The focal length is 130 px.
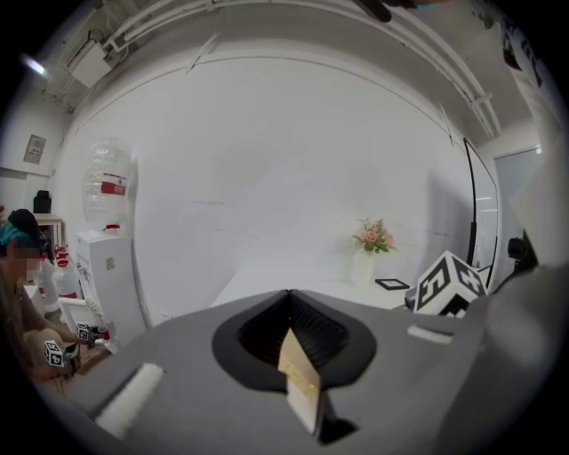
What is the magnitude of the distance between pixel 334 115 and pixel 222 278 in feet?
3.283

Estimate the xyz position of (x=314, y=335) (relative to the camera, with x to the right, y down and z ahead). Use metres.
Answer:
(0.019, 0.072, 0.072)

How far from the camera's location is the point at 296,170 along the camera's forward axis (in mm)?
570

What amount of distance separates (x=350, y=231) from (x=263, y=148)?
55.9 centimetres

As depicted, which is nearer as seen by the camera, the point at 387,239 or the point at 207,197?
the point at 387,239

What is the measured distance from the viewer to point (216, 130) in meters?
0.540

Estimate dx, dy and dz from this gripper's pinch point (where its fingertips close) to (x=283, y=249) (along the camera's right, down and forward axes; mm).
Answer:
(-20, 51, 467)

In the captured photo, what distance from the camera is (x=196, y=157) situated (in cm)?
53.9

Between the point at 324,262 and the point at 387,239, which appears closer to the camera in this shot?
the point at 387,239

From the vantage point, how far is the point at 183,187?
0.540 meters

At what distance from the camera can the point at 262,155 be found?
558 mm

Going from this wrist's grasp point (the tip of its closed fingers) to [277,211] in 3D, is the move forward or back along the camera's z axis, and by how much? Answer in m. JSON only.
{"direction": "forward", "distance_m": 0.460}

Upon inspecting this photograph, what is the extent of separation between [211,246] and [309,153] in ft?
2.044

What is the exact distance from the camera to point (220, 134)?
542 millimetres

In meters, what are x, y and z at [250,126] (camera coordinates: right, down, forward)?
(-0.173, -0.480, 0.550)

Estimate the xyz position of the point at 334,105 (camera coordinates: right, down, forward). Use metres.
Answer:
(0.272, -0.674, 0.572)

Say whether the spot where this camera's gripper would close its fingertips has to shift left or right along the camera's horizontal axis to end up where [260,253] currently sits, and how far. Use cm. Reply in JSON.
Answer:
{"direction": "left", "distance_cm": 11.8}

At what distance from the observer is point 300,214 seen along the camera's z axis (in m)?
0.576

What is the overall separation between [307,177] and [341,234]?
1.001 feet

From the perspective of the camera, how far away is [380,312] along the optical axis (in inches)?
2.38

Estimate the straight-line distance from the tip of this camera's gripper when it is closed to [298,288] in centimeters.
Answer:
41.0

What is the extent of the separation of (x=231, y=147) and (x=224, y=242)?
1.437 feet

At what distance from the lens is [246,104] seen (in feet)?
1.784

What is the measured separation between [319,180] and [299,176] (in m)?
0.095
